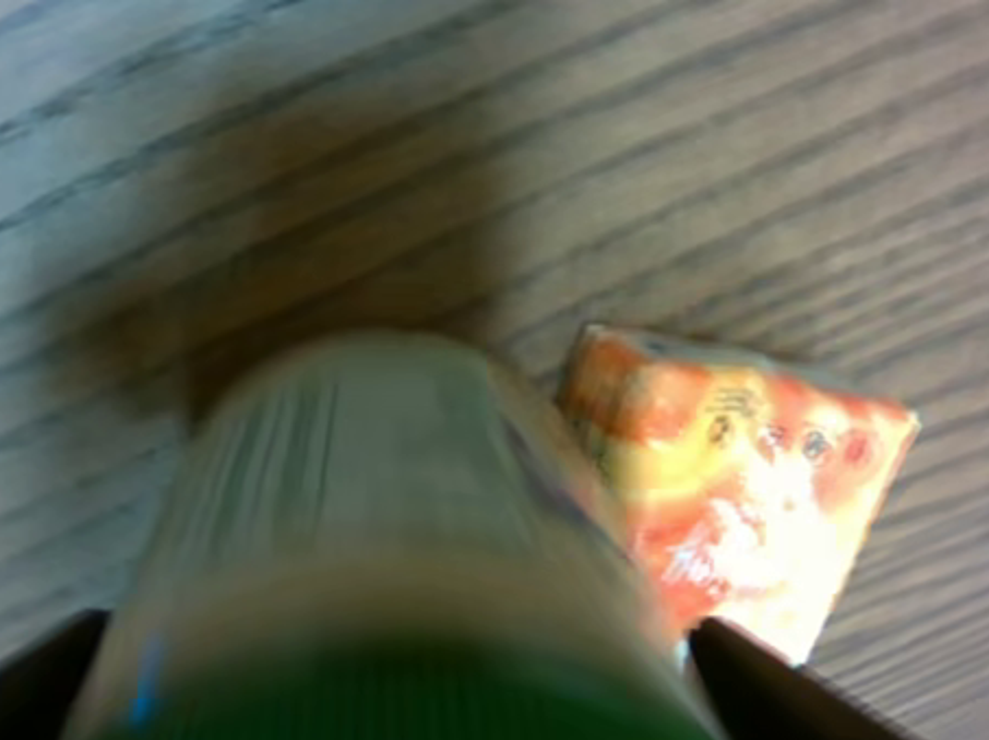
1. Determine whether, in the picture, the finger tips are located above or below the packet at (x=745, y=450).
The finger tips appear below the packet at (x=745, y=450) in the picture.
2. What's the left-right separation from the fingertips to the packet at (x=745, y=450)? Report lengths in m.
It comes to 0.054 m to the right.
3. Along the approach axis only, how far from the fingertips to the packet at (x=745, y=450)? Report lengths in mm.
Approximately 28 mm.
